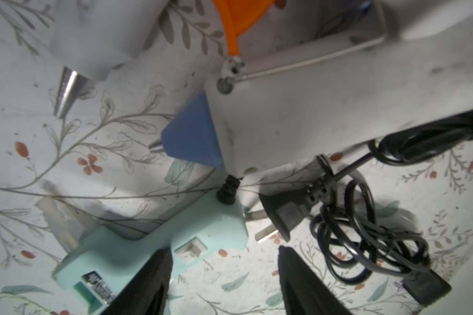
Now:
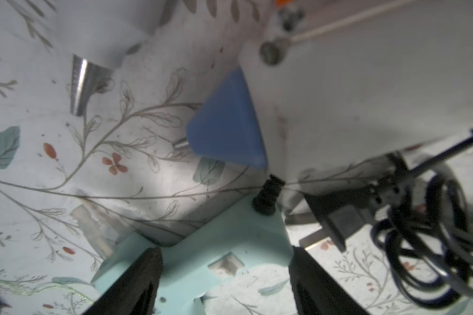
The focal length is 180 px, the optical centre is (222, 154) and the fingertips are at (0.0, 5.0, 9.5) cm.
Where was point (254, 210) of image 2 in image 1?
[217, 200]
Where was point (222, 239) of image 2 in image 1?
[188, 226]
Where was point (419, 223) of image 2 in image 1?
[340, 216]
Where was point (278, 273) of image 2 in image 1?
[239, 268]
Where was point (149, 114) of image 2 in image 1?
[128, 121]
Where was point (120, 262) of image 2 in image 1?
[87, 251]
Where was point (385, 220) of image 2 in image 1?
[318, 215]
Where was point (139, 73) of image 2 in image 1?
[120, 85]
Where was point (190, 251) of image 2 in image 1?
[156, 242]
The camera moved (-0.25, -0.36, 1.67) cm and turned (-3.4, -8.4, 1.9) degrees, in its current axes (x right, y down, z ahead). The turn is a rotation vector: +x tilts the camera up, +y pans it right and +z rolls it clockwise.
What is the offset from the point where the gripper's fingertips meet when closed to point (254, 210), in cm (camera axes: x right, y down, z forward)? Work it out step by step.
Match in image 1: (217, 200)
Lens distortion: small, but non-square pixels can throw off triangulation
Estimated depth ≈ 8.0 cm
Right of the camera ≈ 1.4 cm
Down from the camera ≈ 2.3 cm
From the fingertips = (right, down, depth) - fingertips = (1.4, 2.3, 8.0) - (0.0, 5.0, 9.5) = (1.4, -2.7, -1.5) cm
Between the fingers? no
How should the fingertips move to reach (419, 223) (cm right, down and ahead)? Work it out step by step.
Match in image 1: (340, 216)
Lens distortion: small
Without the rotation = (340, 216) rotated by (3.4, 8.4, -1.9) degrees = (381, 206)
Disparity in x = 381 - 419 = -38 px
Pixels from centre = 381 - 222 = 159 px
Depth = (focal length * move right - pixels from centre * move ahead) / disparity = (180 * (-0.25) - 159 * 1.67) / (-38) = (-45 - 265.53) / (-38) = -310.53 / (-38) = 8.2 cm
Right of the camera ≈ 9.0 cm
Down from the camera ≈ 2.9 cm
From the fingertips = (right, down, depth) - fingertips = (9.0, 2.9, 8.2) - (0.0, 5.0, 9.5) = (9.0, -2.1, -1.3) cm
Between the fingers? no
